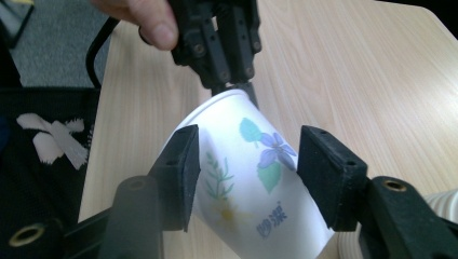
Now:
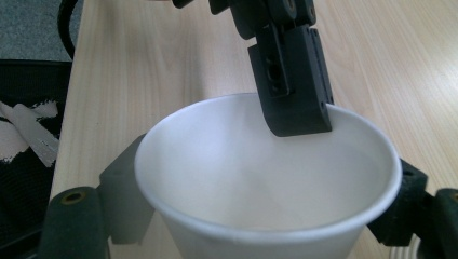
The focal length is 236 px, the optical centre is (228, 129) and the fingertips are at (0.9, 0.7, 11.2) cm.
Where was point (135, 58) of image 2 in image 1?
[146, 85]
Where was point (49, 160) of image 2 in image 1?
[78, 164]
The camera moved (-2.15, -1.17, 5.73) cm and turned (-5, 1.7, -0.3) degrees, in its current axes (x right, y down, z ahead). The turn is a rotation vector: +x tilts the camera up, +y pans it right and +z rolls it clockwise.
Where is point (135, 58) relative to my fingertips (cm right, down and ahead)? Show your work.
In image 1: (146, 85)
Lens distortion: small
With the camera's turn undone = (146, 85) rotated by (5, -1.7, 0.3) degrees = (137, 62)
Parallax in y = 62 - 58 = 4 px, too small to triangulate
Estimated depth ≈ 19.4 cm
Right of the camera = (x - centre x) * depth / focal length = (135 - 228) * 19.4 / 236 = -7.6 cm
Down from the camera = (y - centre y) * depth / focal length = (58 - 129) * 19.4 / 236 = -5.8 cm
Offset = (right, down, depth) - fingertips = (-7.6, -5.8, 19.4) - (0.9, 0.7, 11.2) = (-8.5, -6.5, 8.2) cm
Between the fingers? no
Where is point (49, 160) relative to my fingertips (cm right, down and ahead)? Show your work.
In image 1: (78, 164)
Lens distortion: small
With the camera's turn undone = (78, 164) rotated by (5, -1.7, 0.3) degrees = (69, 143)
Parallax in x = 69 - 49 = 20 px
Pixels from centre = 69 - 228 = -159 px
Depth = (focal length * move right - pixels from centre * move ahead) / parallax = (236 * (-2.15) - (-159) * 5.73) / 20 = (-507.4 - (-911.07)) / 20 = 403.67 / 20 = 20.2 cm
Right of the camera ≈ -15.6 cm
Down from the camera ≈ 2.7 cm
Offset = (right, down, depth) - fingertips = (-15.6, 2.7, 20.2) - (0.9, 0.7, 11.2) = (-16.5, 2.0, 9.0) cm
Between the fingers? no
